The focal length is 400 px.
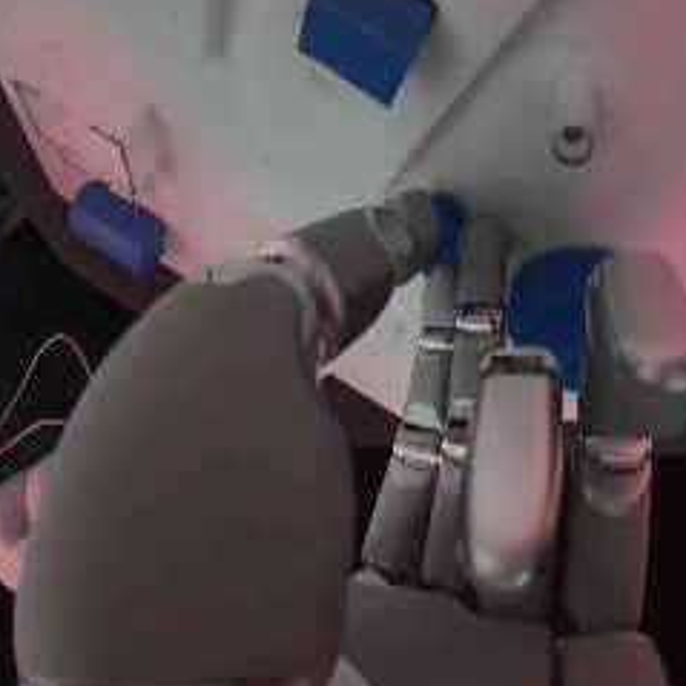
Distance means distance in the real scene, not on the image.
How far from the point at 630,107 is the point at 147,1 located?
133 millimetres

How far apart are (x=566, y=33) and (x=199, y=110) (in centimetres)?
12.5

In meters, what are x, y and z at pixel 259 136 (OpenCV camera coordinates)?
(-0.030, -0.061, 0.135)

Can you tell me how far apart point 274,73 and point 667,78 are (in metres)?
0.104

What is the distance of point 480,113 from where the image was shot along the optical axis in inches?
3.67

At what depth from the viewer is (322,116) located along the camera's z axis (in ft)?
0.373

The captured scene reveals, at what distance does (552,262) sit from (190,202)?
178mm

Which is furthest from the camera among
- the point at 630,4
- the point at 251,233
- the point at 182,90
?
the point at 251,233

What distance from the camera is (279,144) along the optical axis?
135mm

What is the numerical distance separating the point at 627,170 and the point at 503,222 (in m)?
0.043

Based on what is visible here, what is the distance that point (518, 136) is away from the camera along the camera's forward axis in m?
0.093

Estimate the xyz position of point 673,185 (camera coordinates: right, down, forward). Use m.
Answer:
(0.086, -0.034, 0.078)

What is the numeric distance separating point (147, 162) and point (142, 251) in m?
0.072

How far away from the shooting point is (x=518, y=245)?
12.5 cm

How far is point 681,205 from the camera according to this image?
0.081 meters

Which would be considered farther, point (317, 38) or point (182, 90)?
point (182, 90)

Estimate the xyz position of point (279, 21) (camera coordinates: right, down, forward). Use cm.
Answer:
(-1.7, -6.8, 9.0)

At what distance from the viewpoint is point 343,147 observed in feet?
0.399

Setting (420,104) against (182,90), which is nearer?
(420,104)

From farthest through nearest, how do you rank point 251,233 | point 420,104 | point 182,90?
point 251,233 > point 182,90 > point 420,104

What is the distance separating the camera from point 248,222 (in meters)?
0.192

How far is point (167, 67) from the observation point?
0.394ft

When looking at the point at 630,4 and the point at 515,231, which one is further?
the point at 515,231
